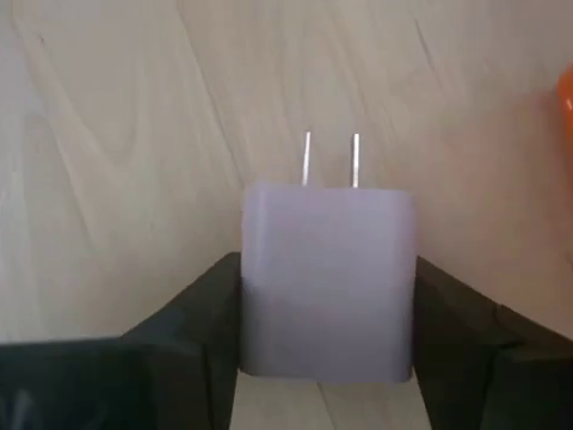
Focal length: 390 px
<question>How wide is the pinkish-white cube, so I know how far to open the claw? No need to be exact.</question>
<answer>0.04 m</answer>
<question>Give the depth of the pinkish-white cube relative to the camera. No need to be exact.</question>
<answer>0.08 m</answer>
